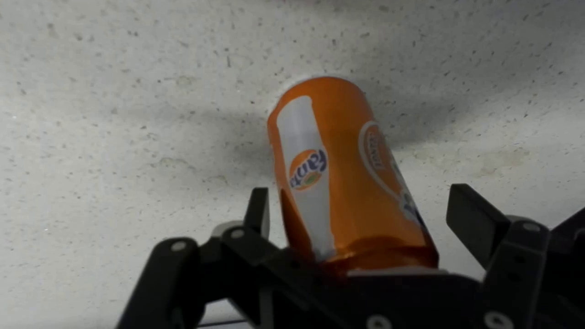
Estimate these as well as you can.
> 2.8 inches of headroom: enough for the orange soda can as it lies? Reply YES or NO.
NO
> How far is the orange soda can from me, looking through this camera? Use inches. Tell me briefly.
5.0 inches or so.
